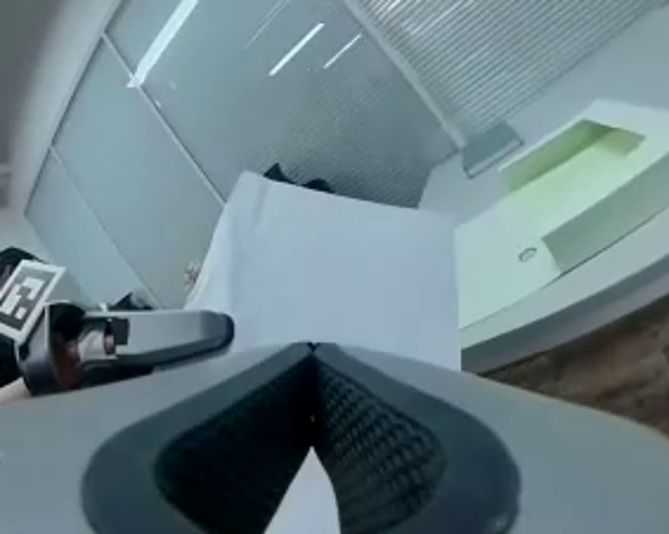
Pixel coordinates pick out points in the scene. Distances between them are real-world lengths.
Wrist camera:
Input: How far would I have to move to get from the spot at [20, 15] to the spot at [303, 176] in a straight line?
Output: 255 cm
Input: For this image, is the camera closer to the spot at [128, 55] or not, when compared with the spot at [483, 15]? Reply YES or NO.
Output: NO
Input: The spot at [114, 298] farther than the spot at [452, 60] by?
Output: 165 cm
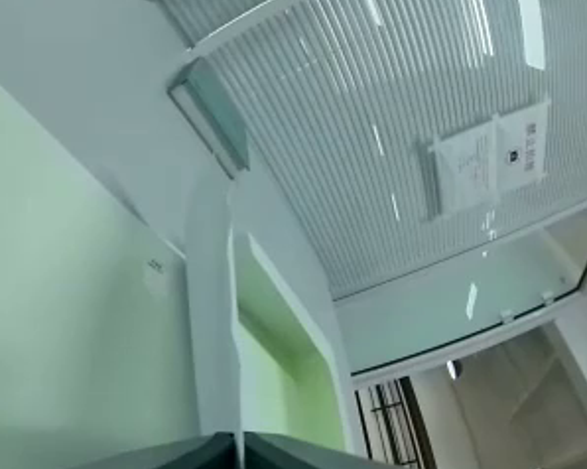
Input: How far would I have to move to get from the spot at [324, 213] to the spot at [97, 302] in a straight line?
Output: 96 cm
Input: For this image, is the camera closer to the spot at [97, 302] or not, when compared with the spot at [351, 304]? Reply YES or NO.
Output: YES
Input: The spot at [186, 359] farther than the spot at [115, 393] by?
Output: 6 cm
